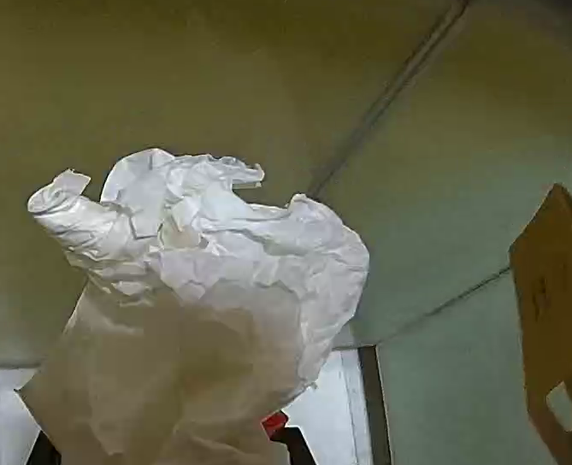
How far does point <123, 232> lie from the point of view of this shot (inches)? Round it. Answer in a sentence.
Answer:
Point <123, 232> sits 3 in from the camera.
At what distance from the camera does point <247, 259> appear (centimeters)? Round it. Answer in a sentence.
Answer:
Point <247, 259> has a depth from the camera of 10 cm.
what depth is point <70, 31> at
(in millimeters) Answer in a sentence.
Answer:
The camera is separated from point <70, 31> by 201 mm.
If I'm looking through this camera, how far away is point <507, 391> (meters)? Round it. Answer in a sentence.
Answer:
The estimated depth of point <507, 391> from the camera is 0.58 m.
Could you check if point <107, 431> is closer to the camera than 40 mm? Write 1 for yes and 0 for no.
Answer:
0
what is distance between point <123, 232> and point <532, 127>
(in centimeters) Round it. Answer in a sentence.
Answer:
Measured in 3D, the distance from point <123, 232> to point <532, 127> is 33 cm.
